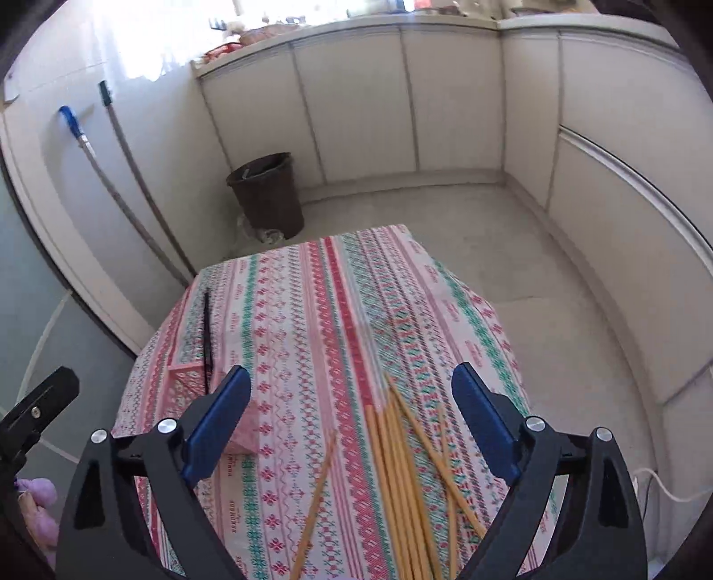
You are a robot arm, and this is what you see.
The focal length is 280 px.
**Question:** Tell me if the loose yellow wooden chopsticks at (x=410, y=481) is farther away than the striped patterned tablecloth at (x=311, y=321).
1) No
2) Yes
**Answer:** 1

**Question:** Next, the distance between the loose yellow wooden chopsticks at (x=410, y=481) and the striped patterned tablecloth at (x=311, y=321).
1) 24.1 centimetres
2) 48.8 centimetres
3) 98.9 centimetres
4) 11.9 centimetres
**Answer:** 1

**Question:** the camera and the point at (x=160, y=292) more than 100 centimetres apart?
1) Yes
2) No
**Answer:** 2

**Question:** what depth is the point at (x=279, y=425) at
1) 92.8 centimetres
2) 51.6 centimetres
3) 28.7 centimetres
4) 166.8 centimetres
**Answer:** 3

